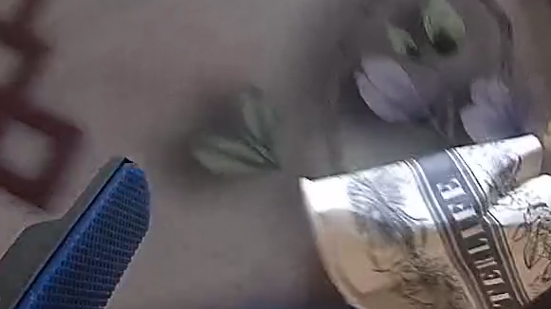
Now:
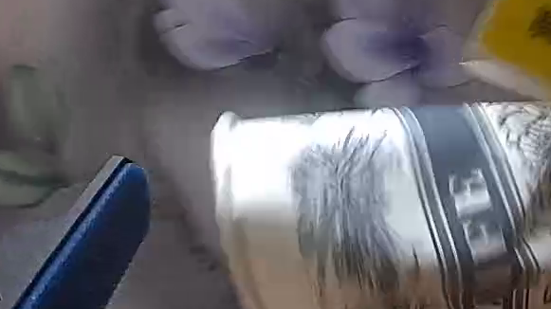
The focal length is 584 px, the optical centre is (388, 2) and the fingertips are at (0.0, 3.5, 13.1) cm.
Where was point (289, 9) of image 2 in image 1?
[443, 91]
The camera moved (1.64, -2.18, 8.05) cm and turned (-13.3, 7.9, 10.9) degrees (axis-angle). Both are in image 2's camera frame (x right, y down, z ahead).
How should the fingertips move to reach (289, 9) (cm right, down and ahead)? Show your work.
In image 1: (443, 91)
Lens distortion: small
Corrected for the turn = (443, 91) rotated by (13.3, -7.9, -10.9) degrees = (365, -49)
Parallax in x = 365 - 289 = 76 px
Pixels from centre = 365 - 388 = -23 px
Depth = (focal length · move right - pixels from centre · move ahead) / parallax = (584 · 1.64 - (-23) · 8.05) / 76 = (957.76 - (-185.15)) / 76 = 1142.91 / 76 = 15.0 cm
Right of the camera = (x - centre x) · depth / focal length = (289 - 388) · 15.0 / 584 = -2.5 cm
Down from the camera = (y - centre y) · depth / focal length = (9 - 2) · 15.0 / 584 = 0.2 cm
Offset = (right, down, depth) - fingertips = (-2.5, 0.2, 15.0) - (0.0, 3.5, 13.1) = (-2.5, -3.3, 1.9) cm
Between the fingers? no
